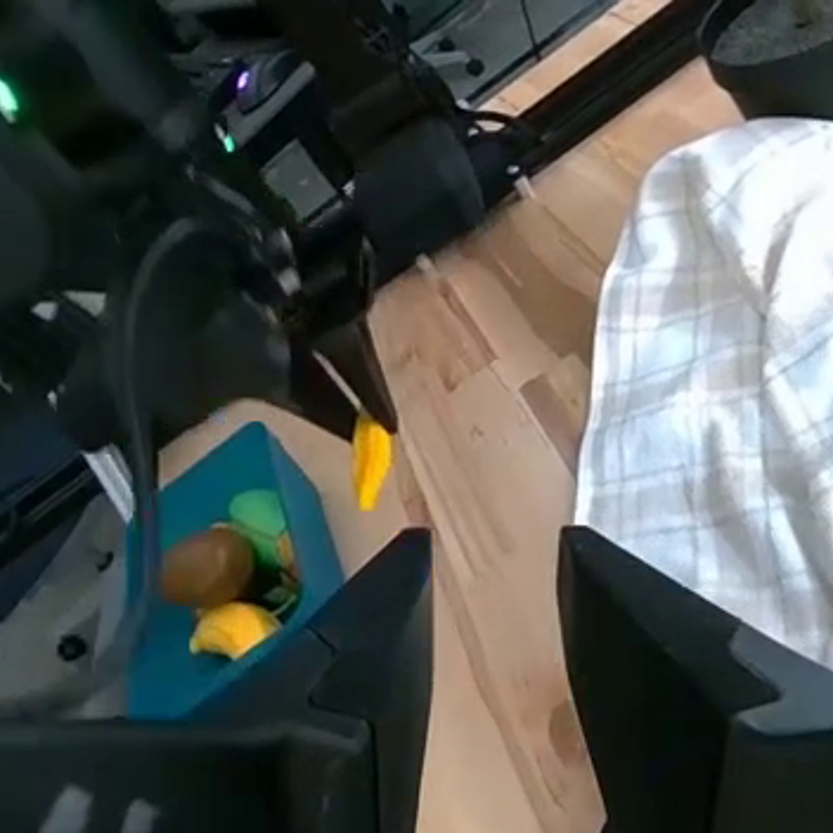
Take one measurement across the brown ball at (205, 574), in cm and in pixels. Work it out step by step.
Physical span ≈ 4.7 cm
Edges: (205, 531), (205, 607)
Apparent span = 607 - 531 = 76 px
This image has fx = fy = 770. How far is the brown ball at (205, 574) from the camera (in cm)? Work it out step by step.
Depth = focal length × physical span / apparent span = 770 × 4.7 / 76 = 47.6 cm
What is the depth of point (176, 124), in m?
0.241
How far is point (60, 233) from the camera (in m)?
0.192
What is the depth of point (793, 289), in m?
0.403
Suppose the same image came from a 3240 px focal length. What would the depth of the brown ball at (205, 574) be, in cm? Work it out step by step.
Depth = focal length × physical span / apparent span = 3240 × 4.7 / 76 = 200.4 cm
